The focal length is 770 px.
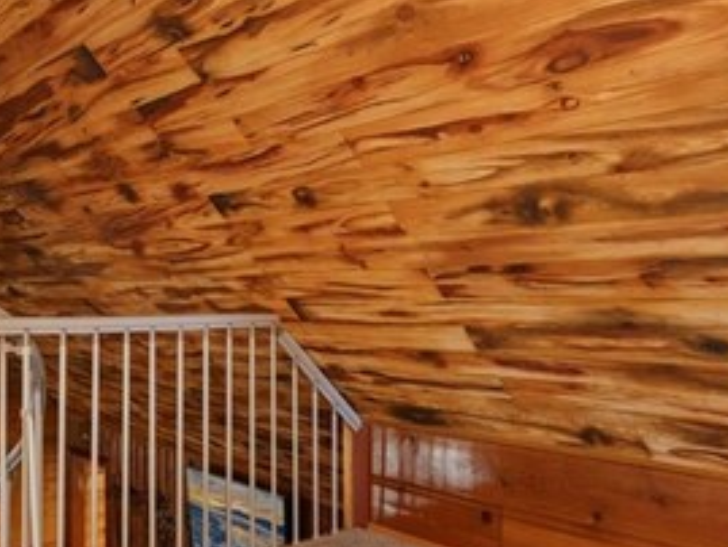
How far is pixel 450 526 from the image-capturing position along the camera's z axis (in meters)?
2.99

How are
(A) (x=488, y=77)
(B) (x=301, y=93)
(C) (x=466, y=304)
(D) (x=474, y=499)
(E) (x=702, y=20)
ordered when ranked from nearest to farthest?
(E) (x=702, y=20) < (A) (x=488, y=77) < (B) (x=301, y=93) < (C) (x=466, y=304) < (D) (x=474, y=499)

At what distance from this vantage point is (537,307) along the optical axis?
2.15m

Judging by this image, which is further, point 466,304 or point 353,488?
point 353,488

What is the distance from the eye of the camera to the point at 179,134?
91.2 inches

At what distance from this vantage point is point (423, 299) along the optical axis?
2.40 metres

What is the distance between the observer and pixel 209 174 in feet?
7.96

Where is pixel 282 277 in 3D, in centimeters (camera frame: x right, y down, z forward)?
(-29, 2, 275)

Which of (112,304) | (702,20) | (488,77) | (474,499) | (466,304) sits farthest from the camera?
(112,304)

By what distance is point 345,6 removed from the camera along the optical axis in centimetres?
166

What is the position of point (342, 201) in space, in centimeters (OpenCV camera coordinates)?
(-7, -20, 220)

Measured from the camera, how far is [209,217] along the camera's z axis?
2.66 meters

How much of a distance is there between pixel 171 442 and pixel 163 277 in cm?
185

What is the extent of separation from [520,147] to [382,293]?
0.89 metres

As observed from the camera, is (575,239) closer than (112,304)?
Yes

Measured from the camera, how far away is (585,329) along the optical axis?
212cm

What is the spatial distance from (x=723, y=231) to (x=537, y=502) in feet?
4.62

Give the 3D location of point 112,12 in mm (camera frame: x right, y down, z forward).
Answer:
(-653, -670, 2010)

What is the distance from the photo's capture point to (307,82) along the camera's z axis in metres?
1.90

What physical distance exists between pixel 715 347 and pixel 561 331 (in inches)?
15.6

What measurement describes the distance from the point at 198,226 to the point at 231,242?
0.14 m

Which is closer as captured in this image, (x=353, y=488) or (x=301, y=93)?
(x=301, y=93)

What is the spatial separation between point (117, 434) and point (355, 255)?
140 inches
